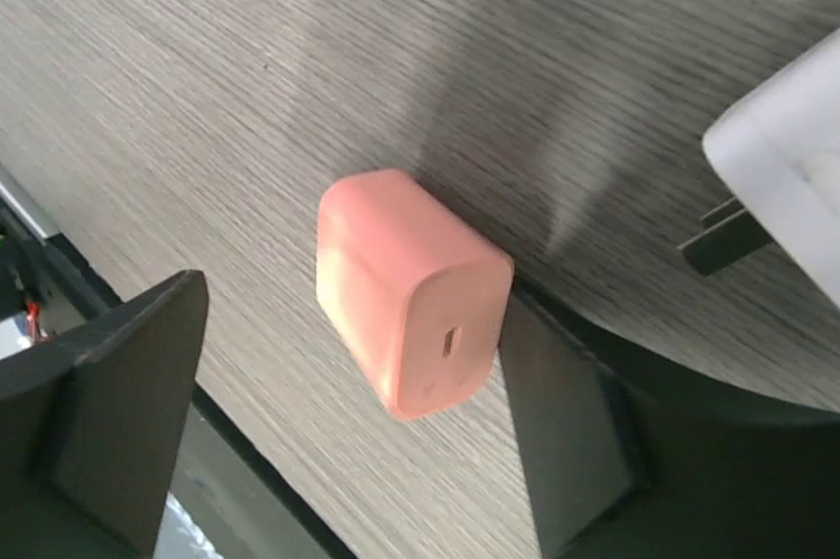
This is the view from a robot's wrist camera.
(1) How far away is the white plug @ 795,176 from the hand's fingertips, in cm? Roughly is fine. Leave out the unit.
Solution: 10
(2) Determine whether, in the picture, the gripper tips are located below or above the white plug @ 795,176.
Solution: below
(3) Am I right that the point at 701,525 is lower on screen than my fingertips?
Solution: yes
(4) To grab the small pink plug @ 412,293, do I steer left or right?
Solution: right
